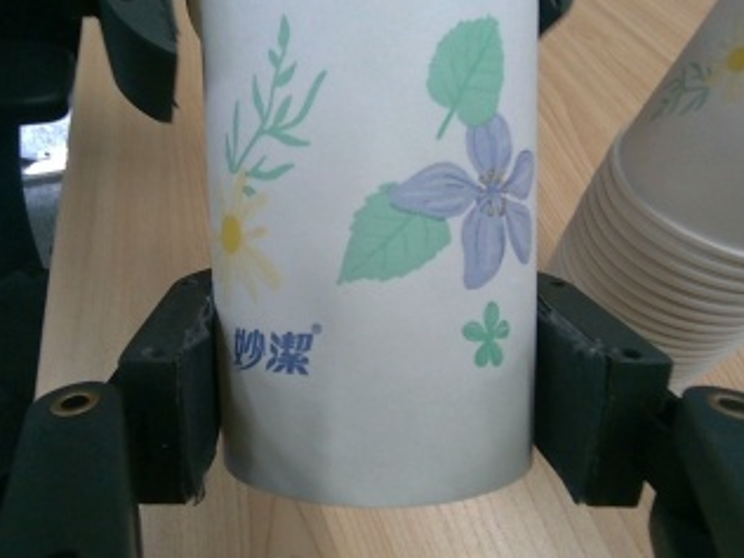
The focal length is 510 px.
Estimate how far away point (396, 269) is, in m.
0.069
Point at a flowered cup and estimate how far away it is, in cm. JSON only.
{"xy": [373, 88], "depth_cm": 6.5}
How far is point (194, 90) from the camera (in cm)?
36.5
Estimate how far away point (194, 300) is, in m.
0.086
